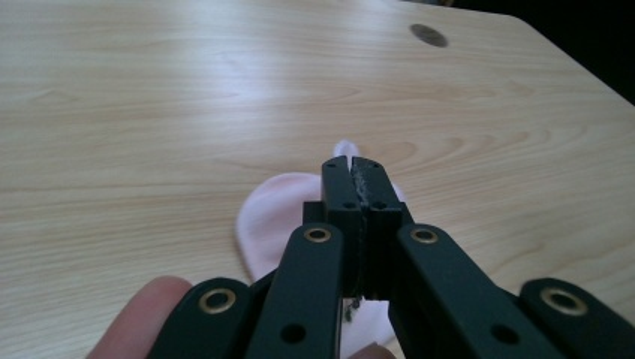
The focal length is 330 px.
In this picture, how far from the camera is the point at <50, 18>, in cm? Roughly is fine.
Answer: Approximately 22 cm.
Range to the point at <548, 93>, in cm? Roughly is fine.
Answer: About 37 cm from the camera.
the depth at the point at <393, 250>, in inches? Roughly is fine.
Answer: The depth is 3 in.
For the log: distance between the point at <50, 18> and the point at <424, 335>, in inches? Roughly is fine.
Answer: About 11 in.
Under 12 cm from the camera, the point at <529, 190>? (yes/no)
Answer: No.
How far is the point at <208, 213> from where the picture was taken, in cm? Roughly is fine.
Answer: The depth is 16 cm.
